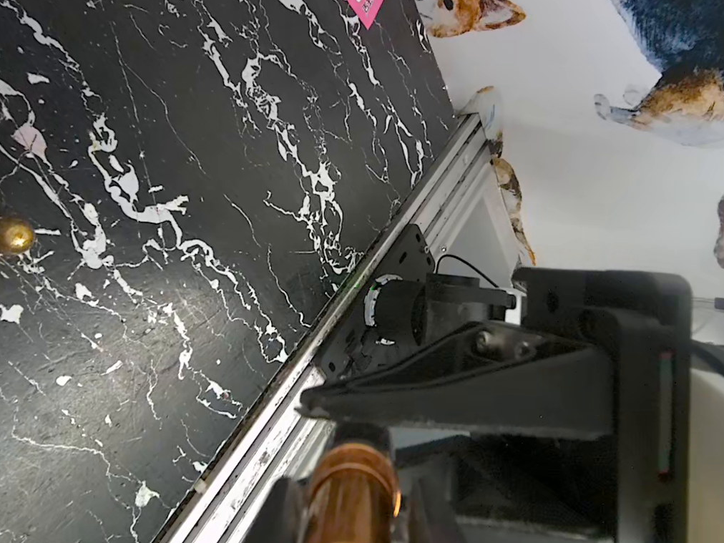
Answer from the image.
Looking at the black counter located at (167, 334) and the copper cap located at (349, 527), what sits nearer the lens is the copper cap.
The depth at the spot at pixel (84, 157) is 309mm.
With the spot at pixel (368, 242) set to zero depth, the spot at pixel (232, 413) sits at -103mm.
